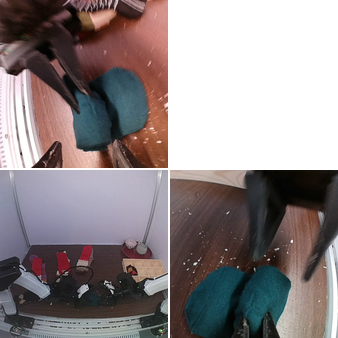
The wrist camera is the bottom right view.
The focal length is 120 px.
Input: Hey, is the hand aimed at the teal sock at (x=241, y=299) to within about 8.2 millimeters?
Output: no
